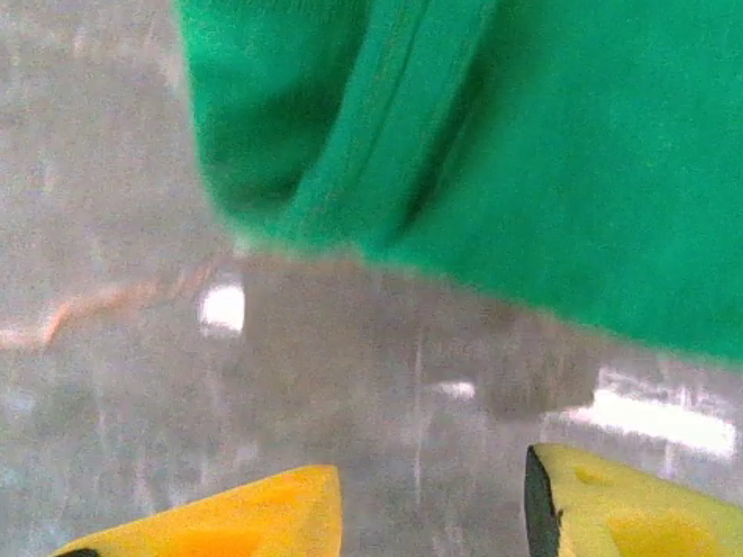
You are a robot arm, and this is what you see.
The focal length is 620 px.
[request] To point my fingers straight at the green cloth @ (624, 104), up or down in my image?
A) down
B) up
[reply] B) up
[request] left or right for the green cloth @ (624, 104)
A) left
B) right
[reply] B) right
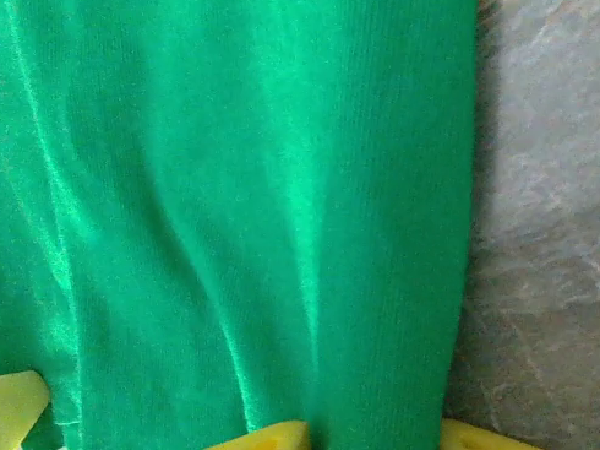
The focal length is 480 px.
[request] To point my fingers straight at the green cloth @ (221, 161), up or down in my image?
A) down
B) up
[reply] B) up
[request] left or right for the green cloth @ (221, 161)
A) right
B) left
[reply] B) left
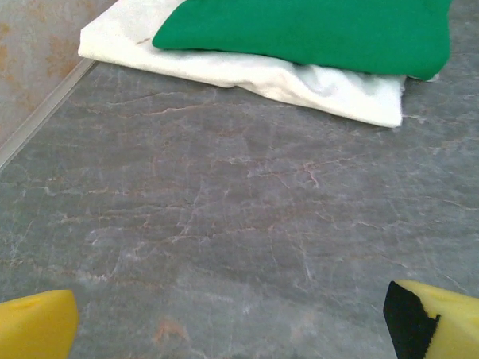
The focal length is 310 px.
[request] To point my fingers straight at the teal cloth @ (382, 32), up or down in my image?
A) down
B) up
[reply] B) up
[request] left or right for the teal cloth @ (382, 32)
A) left
B) right
[reply] B) right
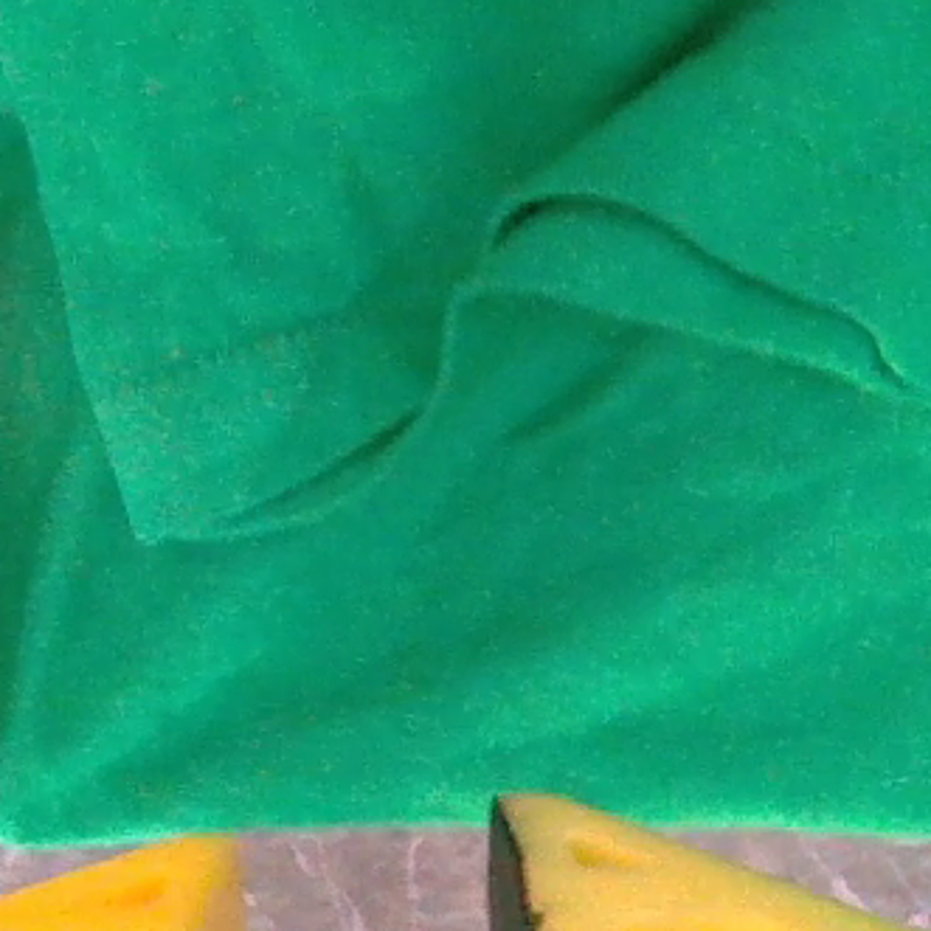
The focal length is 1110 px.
[request] To point my fingers straight at the green cloth @ (597, 268), up or down in my image?
A) down
B) up
[reply] B) up
[request] left or right for the green cloth @ (597, 268)
A) right
B) left
[reply] A) right
